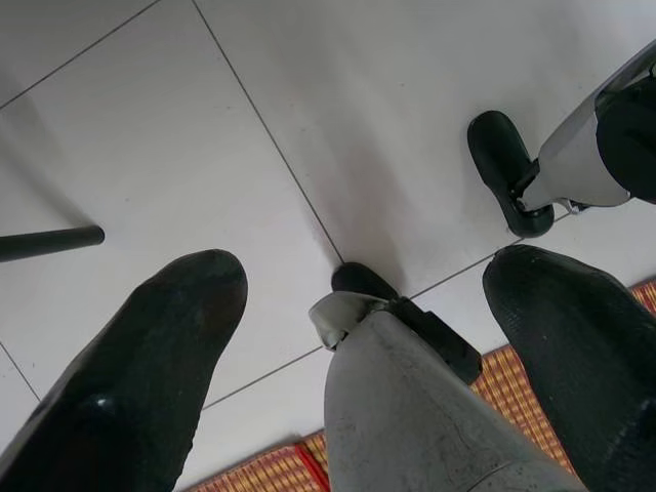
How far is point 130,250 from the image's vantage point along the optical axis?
2.002ft

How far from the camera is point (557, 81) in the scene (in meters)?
0.573

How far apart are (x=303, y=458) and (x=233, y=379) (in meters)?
0.178

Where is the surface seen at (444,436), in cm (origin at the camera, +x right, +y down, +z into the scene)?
(3.2, 5.6, 12.0)

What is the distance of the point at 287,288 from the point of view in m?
0.613

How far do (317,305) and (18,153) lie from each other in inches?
21.28

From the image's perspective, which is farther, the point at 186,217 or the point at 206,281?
the point at 186,217

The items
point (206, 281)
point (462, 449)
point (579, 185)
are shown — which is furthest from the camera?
point (579, 185)

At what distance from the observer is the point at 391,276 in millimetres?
617

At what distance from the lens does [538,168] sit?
493 millimetres

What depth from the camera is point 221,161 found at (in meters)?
0.596

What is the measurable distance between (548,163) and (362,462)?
1.309 ft

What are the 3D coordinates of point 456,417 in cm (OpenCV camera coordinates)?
(3.7, 5.2, 12.4)

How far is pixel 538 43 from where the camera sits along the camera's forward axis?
0.569 meters

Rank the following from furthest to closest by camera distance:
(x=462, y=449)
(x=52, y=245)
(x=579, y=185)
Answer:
(x=52, y=245)
(x=579, y=185)
(x=462, y=449)

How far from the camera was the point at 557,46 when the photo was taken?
56.7 centimetres

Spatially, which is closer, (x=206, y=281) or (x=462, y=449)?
(x=206, y=281)

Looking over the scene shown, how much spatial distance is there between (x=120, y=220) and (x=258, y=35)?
329 millimetres

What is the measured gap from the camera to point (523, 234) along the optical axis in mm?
639

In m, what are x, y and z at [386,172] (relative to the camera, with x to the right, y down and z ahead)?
(0.077, -0.101, 0.597)

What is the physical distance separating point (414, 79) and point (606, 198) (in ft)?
1.058

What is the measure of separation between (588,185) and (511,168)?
0.236m

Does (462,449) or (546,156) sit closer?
(462,449)
